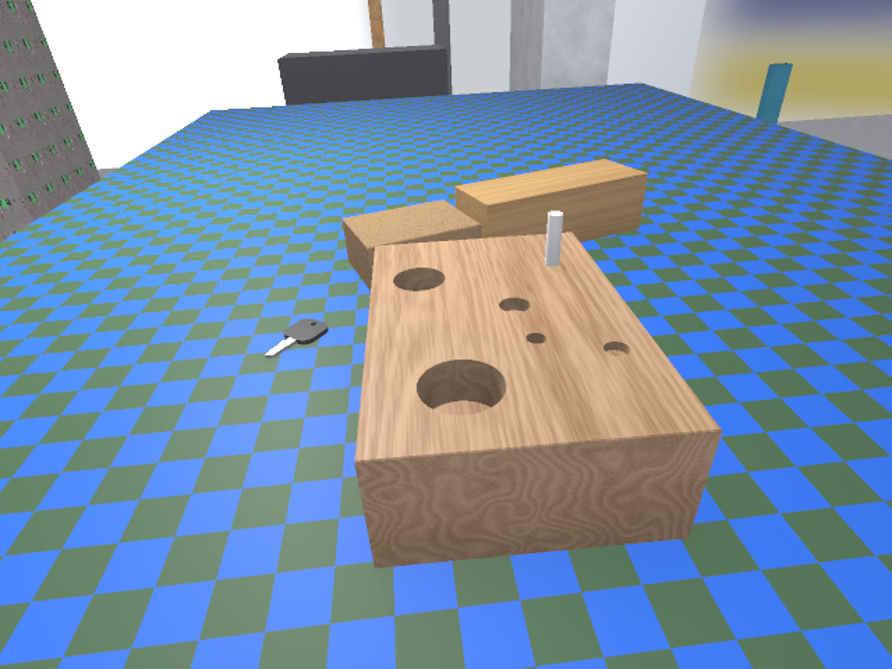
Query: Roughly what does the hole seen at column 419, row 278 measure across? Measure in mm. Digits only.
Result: 29
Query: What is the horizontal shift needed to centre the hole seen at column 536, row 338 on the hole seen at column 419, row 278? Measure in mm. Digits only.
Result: 86
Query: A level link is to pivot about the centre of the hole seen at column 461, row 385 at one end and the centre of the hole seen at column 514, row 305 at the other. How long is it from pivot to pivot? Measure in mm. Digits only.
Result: 70
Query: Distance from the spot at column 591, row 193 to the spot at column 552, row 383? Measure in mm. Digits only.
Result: 294
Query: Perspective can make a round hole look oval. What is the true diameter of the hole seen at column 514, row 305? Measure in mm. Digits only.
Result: 16
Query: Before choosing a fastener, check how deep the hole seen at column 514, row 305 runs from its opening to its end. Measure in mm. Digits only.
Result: 7
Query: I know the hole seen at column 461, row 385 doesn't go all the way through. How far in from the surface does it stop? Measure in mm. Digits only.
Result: 23
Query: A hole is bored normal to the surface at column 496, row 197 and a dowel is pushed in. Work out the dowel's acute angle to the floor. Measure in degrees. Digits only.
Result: 88
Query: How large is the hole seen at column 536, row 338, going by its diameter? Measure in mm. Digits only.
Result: 9
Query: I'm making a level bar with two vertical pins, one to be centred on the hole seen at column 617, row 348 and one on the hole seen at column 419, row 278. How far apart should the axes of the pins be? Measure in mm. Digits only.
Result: 117
